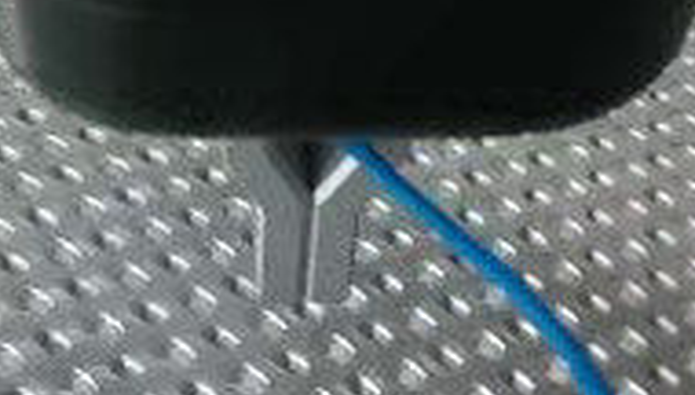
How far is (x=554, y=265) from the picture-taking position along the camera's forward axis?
0.355 meters

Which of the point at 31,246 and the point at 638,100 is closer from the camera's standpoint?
the point at 31,246

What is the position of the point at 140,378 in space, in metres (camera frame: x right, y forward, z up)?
(-0.053, 0.280, -0.046)

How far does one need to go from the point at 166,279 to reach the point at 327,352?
1.93 inches

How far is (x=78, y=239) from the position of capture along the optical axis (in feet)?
1.010

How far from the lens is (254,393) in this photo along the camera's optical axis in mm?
286

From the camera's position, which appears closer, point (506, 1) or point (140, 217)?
point (506, 1)

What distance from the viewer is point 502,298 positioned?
0.336 meters

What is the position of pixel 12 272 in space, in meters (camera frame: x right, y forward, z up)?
(-0.092, 0.297, -0.021)

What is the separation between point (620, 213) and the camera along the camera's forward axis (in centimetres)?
37.9

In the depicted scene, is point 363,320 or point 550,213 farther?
point 550,213

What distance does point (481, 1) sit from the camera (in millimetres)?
95

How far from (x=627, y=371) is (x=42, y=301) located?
6.49 inches

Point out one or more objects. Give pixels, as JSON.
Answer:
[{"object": "thin blue cable", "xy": [568, 356]}]

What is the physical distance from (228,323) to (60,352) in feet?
0.154

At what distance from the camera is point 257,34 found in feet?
0.311

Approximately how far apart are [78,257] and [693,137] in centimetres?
23.4

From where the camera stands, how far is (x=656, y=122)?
16.67 inches
